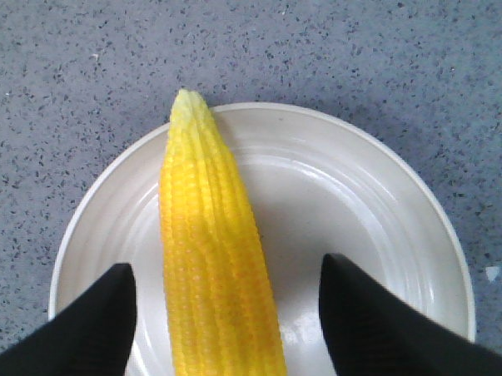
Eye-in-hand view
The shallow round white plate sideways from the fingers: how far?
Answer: Right 5.7 cm.
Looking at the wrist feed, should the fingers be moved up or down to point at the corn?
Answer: Down.
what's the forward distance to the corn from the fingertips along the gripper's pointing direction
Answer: 3.4 cm.
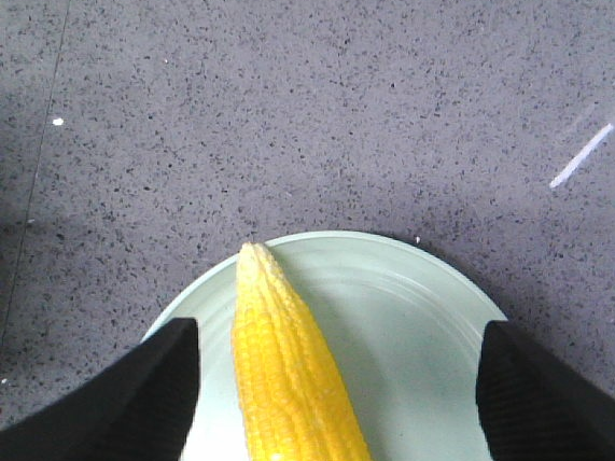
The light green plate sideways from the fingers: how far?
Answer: Right 2.9 cm.
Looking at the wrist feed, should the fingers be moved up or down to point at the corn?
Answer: Down.
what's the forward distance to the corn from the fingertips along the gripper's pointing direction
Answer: 6.2 cm.
